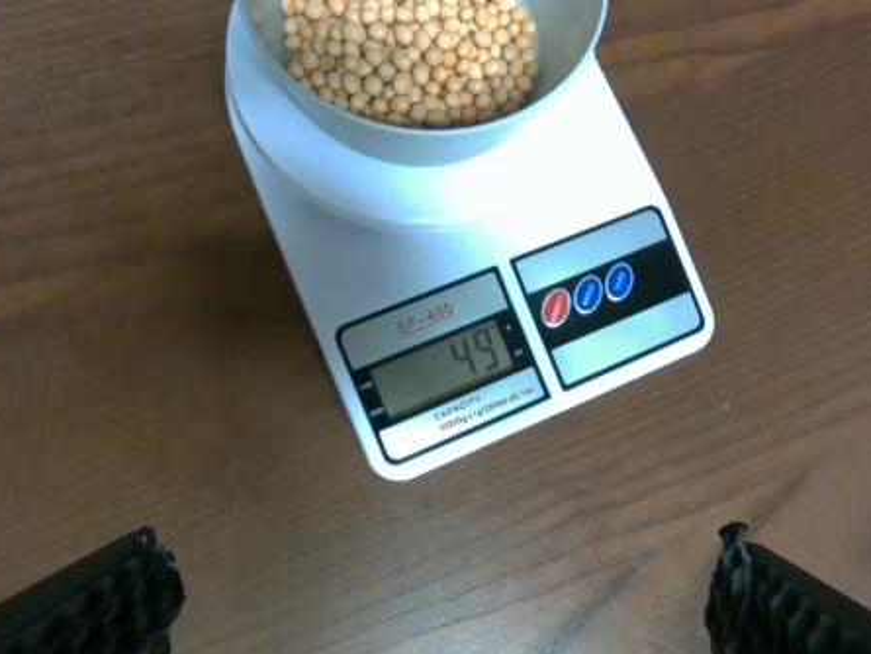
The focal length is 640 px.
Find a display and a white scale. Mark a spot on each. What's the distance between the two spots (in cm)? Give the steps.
Display: pixel (458, 361), depth ≈ 24.1 cm
White scale: pixel (494, 273), depth ≈ 24.7 cm
Offset in the image plane ≈ 3.7 cm
Depth offset = 24.7 - 24.1 = 0.6 cm
Total distance = √(offset in the image plane² + depth offset²) = √(3.7² + 0.6²) = 3.7 cm
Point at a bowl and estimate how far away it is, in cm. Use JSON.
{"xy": [368, 138], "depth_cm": 19.7}
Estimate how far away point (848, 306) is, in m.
0.286
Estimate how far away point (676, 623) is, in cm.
24.9
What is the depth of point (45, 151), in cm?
25.6
